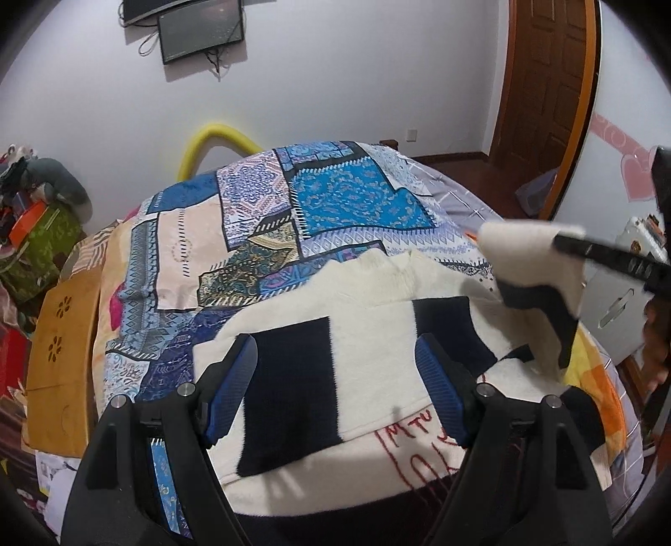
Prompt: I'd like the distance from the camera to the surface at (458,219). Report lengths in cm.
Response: Relative to the camera, the surface at (458,219) sits at a depth of 54.8 cm.

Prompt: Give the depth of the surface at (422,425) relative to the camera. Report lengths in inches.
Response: The surface at (422,425) appears at a camera distance of 8.1 in.

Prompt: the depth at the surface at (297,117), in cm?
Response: Measured from the camera, the surface at (297,117) is 123.8 cm away.

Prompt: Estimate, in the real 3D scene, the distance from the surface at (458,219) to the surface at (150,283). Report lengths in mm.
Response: As the crow flies, the surface at (458,219) to the surface at (150,283) is 674 mm.

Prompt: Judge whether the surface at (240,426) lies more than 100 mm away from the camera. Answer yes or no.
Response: Yes

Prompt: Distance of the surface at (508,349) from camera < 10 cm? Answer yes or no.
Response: No

